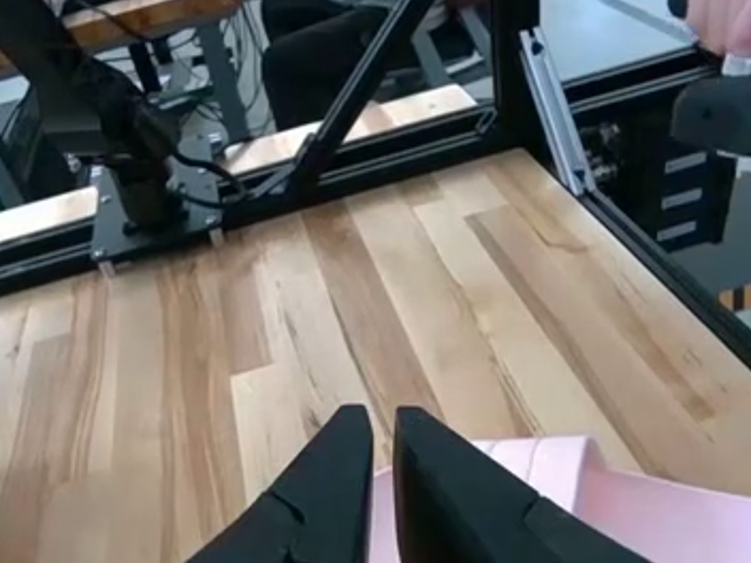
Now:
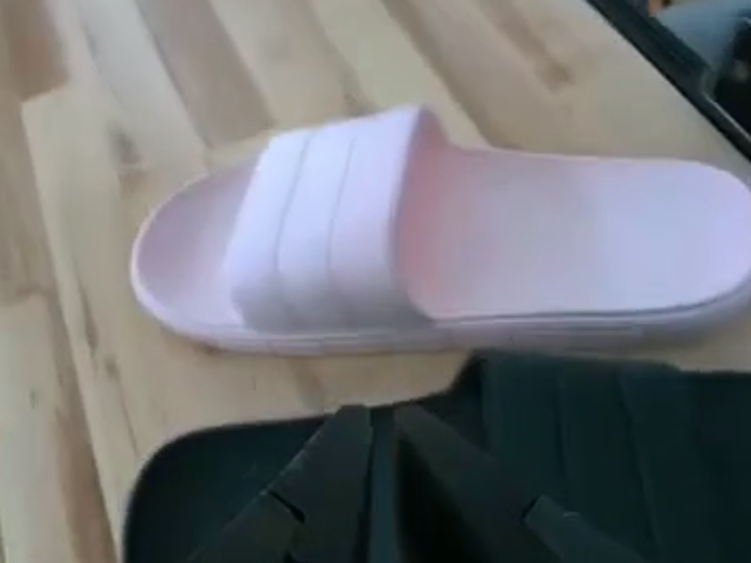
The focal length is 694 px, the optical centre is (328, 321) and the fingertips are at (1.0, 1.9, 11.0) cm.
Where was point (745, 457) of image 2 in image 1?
out of view
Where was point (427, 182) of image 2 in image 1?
[592, 498]
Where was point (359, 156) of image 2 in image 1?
[538, 468]
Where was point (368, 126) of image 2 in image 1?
[545, 445]
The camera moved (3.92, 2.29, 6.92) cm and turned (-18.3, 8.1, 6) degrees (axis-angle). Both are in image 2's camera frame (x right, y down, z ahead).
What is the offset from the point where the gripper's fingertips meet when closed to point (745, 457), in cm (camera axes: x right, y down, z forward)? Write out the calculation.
Match in image 1: out of view, so can't triangulate
Estimated depth ≈ 20.7 cm
Right of the camera ≈ 12.6 cm
Down from the camera ≈ 4.1 cm
Offset = (right, down, depth) - fingertips = (12.6, 4.1, 20.7) - (1.0, 1.9, 11.0) = (11.6, 2.2, 9.7) cm
Between the fingers? no
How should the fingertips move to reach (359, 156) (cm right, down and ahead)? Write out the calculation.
Match in image 1: (538, 468)
Lens distortion: small
With the camera's turn undone = (538, 468) rotated by (18.3, -8.1, -6) degrees = (434, 226)
Shift in x = 434 - 359 = 75 px
Pixels from centre = 434 - 328 = 106 px
Depth = (focal length × move right - pixels from centre × move ahead) / shift = (694 × 3.92 - 106 × 6.92) / 75 = (2720.48 - 733.52) / 75 = 1986.96 / 75 = 26.5 cm
Right of the camera = (x - centre x) × depth / focal length = (359 - 328) × 26.5 / 694 = 1.2 cm
Down from the camera = (y - centre y) × depth / focal length = (156 - 321) × 26.5 / 694 = -6.3 cm
Offset = (right, down, depth) - fingertips = (1.2, -6.3, 26.5) - (1.0, 1.9, 11.0) = (0.2, -8.2, 15.5) cm
Between the fingers? no
